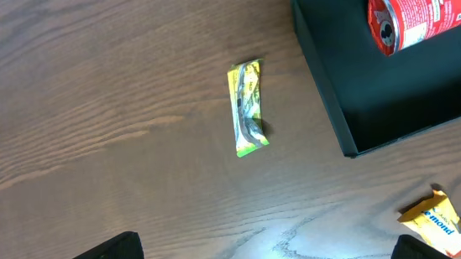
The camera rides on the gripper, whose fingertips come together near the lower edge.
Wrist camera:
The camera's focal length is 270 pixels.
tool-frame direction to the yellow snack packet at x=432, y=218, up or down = down
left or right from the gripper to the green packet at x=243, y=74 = left
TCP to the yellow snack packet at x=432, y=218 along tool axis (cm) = 17.4
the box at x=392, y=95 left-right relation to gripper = right
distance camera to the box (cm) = 34.1
